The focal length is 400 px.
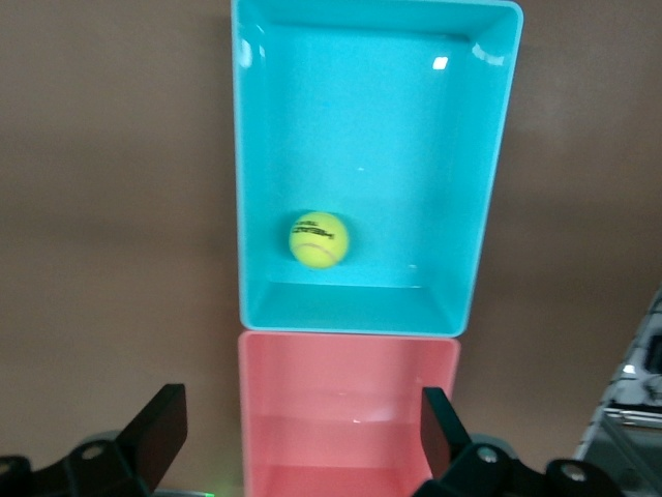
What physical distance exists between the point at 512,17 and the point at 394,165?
180 mm

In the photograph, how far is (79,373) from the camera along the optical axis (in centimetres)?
54.3

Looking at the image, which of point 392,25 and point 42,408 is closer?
point 392,25

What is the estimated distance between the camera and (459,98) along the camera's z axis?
1.367 ft

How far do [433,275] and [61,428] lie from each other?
574 mm

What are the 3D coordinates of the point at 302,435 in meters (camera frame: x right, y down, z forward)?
(-0.047, 0.279, 0.601)

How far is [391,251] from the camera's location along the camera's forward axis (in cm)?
49.2

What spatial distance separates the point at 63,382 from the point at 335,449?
40.3 centimetres

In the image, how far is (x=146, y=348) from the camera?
0.533 m

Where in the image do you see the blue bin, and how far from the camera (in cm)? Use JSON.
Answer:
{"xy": [247, 206], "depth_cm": 37.4}

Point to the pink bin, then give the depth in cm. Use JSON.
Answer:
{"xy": [352, 414], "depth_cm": 59.0}

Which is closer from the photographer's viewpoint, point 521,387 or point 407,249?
point 407,249

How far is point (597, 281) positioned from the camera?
0.520 metres

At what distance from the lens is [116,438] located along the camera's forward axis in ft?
0.374

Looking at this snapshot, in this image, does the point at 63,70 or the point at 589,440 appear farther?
the point at 589,440

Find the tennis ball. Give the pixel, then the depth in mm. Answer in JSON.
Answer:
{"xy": [318, 239], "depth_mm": 425}

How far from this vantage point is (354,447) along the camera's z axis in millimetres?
615

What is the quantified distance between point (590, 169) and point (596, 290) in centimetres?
16.7

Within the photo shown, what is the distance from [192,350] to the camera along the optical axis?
53.7 centimetres

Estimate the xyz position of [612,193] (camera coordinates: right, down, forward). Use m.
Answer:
(0.335, -0.068, 0.476)
